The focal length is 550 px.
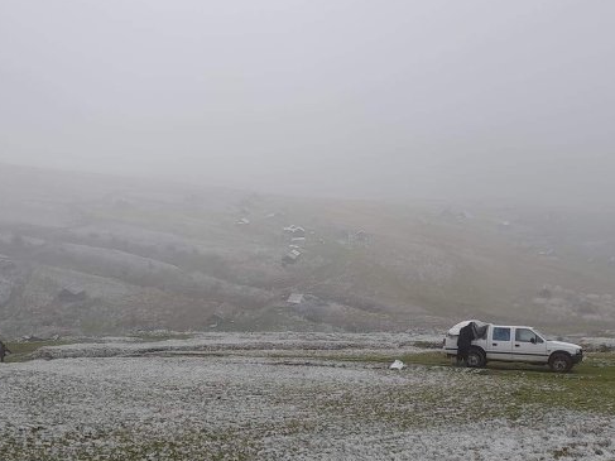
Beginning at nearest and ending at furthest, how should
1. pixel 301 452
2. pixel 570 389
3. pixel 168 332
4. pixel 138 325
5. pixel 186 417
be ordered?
1. pixel 301 452
2. pixel 186 417
3. pixel 570 389
4. pixel 168 332
5. pixel 138 325

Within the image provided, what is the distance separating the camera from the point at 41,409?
1836cm

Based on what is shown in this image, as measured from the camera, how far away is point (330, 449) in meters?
15.0

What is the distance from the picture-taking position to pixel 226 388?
23.2 meters

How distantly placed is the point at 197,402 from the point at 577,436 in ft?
42.3

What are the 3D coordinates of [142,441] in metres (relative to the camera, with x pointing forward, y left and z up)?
(15.20, 4.90, -6.26)

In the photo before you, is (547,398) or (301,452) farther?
(547,398)

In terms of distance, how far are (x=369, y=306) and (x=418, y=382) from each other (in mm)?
55543

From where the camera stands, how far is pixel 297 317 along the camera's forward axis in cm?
7244

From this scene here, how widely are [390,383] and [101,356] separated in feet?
71.0

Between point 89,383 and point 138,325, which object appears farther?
point 138,325

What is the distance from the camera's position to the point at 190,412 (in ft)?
61.3

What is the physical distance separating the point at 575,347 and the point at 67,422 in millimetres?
24370

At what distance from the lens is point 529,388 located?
2247 centimetres

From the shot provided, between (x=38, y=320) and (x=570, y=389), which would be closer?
(x=570, y=389)

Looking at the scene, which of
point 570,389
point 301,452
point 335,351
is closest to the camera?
point 301,452

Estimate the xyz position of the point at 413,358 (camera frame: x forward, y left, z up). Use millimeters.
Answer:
(34719, -6652, -8284)

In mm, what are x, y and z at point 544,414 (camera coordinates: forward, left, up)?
(17824, -7670, -6090)

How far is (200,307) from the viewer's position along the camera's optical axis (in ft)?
253

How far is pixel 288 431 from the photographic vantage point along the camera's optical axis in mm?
16643

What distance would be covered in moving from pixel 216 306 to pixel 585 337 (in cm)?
4603

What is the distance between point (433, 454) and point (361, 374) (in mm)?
12681

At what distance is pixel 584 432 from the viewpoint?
15710 millimetres
